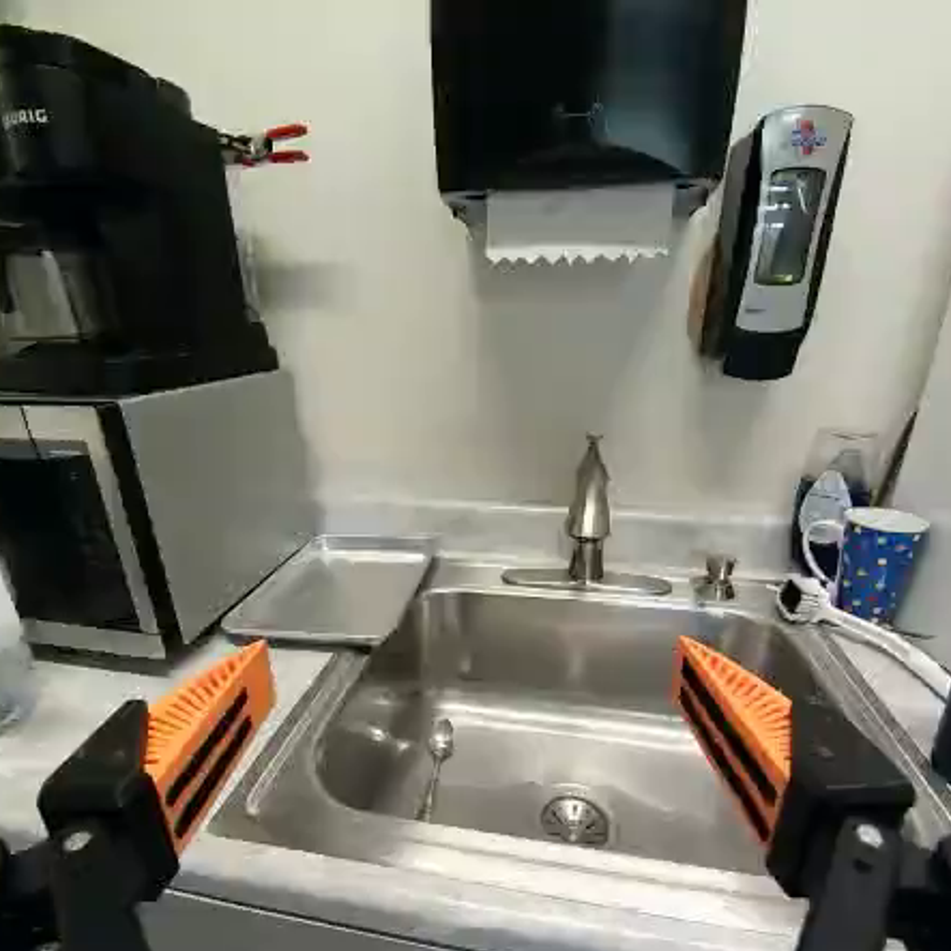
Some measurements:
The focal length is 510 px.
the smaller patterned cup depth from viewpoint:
641 millimetres
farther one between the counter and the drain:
the drain
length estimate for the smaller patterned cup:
148 millimetres
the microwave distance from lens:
669 millimetres
